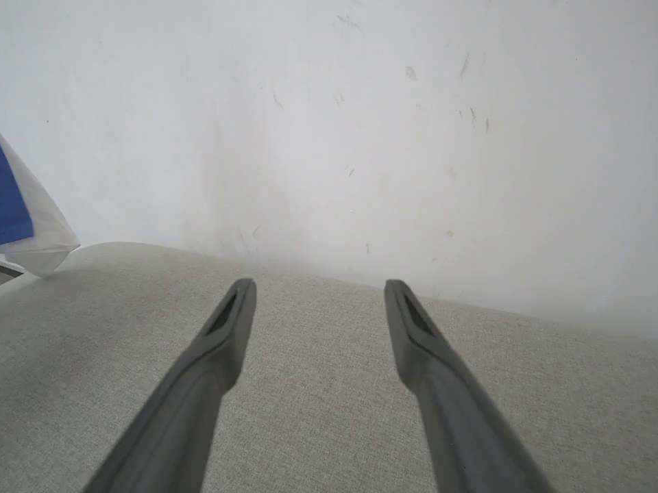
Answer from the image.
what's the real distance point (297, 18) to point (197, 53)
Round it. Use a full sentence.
The straight-line distance between point (297, 18) and point (197, 53) is 7 inches.
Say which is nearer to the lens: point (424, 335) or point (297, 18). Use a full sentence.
Point (424, 335) and point (297, 18) differ in depth, and the closer of them is point (424, 335).
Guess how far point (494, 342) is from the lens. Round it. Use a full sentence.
The camera is separated from point (494, 342) by 13 inches.
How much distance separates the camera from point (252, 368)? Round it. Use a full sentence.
From the lens, point (252, 368) is about 12 inches away.
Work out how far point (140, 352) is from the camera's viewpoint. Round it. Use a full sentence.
Relative to the camera, point (140, 352) sits at a depth of 13 inches.
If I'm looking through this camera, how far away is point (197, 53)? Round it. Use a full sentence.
The camera's distance to point (197, 53) comes out to 22 inches.
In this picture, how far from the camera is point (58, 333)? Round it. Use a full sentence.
In camera coordinates, point (58, 333) has a depth of 14 inches.
